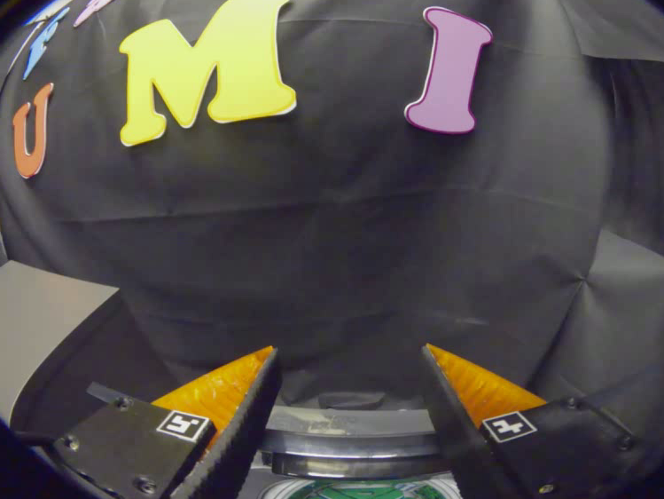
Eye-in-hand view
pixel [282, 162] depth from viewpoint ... 0.48m
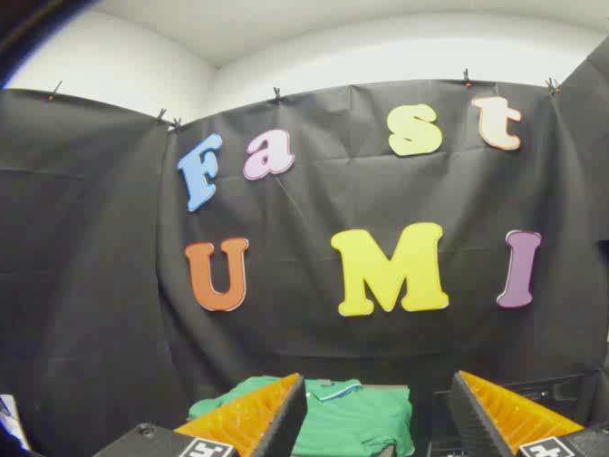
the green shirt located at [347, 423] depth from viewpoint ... 0.39m
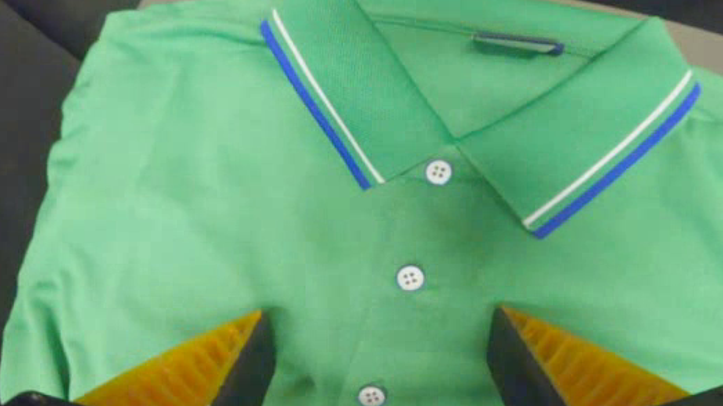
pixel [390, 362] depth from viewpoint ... 0.15m
